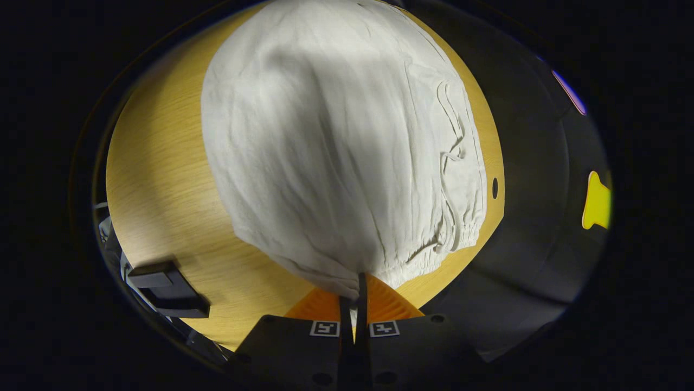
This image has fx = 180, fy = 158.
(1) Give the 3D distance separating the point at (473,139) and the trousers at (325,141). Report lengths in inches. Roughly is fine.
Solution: 10 in
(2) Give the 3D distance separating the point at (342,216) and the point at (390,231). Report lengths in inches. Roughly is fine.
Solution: 2 in
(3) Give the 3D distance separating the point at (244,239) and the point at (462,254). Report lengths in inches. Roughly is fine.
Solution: 13 in
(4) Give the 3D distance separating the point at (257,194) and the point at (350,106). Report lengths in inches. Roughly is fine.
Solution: 4 in
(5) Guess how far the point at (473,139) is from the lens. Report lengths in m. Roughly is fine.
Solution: 0.22 m
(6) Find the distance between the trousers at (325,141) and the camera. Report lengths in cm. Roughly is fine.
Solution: 11 cm
